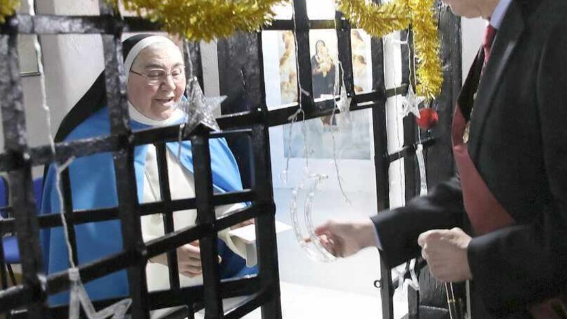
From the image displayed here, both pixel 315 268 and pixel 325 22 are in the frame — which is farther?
pixel 315 268

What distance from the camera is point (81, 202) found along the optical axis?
5.76 ft

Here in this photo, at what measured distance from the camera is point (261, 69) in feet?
4.15

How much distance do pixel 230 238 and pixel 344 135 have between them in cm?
115

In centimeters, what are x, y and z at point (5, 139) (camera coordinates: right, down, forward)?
(-35, -2, 82)

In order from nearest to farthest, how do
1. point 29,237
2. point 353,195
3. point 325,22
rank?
point 29,237 → point 325,22 → point 353,195

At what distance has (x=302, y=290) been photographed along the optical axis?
8.90 ft

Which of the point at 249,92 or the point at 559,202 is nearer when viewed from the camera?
the point at 559,202

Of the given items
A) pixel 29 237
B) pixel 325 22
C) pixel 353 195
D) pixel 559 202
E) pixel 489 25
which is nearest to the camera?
pixel 29 237

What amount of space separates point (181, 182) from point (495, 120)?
1085mm

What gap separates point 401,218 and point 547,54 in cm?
56

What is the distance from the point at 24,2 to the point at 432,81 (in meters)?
1.60

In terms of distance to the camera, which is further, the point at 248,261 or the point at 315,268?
the point at 315,268

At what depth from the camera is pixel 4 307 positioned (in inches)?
31.6

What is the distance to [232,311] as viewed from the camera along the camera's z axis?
123cm

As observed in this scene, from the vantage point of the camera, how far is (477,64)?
137 cm

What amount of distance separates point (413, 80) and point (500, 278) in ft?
3.27

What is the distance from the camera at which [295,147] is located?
2899 mm

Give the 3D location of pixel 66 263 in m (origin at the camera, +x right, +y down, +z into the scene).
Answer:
(-0.58, 0.28, 1.70)

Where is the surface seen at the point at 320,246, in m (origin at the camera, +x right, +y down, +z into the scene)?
(0.08, 0.20, 1.41)

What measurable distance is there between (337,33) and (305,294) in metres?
1.37

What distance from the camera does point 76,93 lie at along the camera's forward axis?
2.56m

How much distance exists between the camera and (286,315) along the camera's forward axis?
237 cm
